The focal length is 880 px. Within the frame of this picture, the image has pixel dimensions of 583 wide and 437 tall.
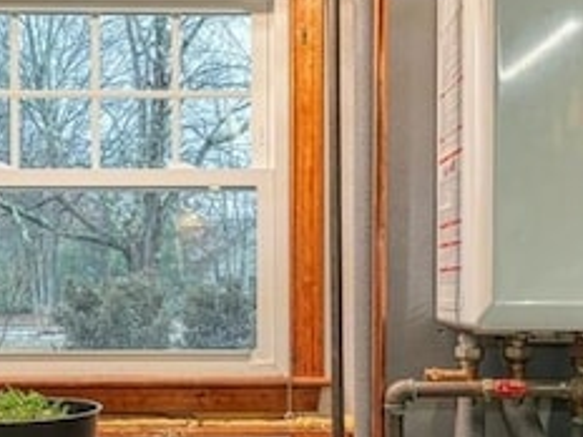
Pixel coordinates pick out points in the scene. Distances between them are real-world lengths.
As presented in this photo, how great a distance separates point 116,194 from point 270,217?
0.38 m

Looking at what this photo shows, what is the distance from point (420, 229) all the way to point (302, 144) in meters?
0.43

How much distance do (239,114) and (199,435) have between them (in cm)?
79

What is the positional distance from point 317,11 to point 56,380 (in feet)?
3.54

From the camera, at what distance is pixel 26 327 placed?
2142 millimetres

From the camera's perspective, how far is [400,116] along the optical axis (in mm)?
1857

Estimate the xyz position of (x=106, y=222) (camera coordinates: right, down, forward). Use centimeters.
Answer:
(-46, 1, 217)

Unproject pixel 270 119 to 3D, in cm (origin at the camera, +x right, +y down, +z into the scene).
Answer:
(-5, -24, 219)

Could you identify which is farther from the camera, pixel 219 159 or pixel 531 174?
pixel 219 159

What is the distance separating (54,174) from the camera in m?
2.15

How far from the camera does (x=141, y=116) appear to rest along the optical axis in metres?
2.20

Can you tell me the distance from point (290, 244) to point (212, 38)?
550 millimetres

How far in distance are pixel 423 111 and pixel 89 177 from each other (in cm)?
83

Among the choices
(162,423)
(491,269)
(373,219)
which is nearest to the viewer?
(491,269)

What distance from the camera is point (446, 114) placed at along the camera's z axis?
172 cm

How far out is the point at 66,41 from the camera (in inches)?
87.6

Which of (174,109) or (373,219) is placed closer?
(373,219)

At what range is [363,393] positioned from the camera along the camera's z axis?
5.48 ft

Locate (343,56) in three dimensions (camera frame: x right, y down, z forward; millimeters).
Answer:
(120, -377, 2118)

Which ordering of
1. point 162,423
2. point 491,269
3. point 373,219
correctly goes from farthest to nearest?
point 162,423 > point 373,219 > point 491,269

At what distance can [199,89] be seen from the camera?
2215mm

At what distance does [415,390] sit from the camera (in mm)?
1614

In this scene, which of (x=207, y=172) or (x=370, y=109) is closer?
(x=370, y=109)
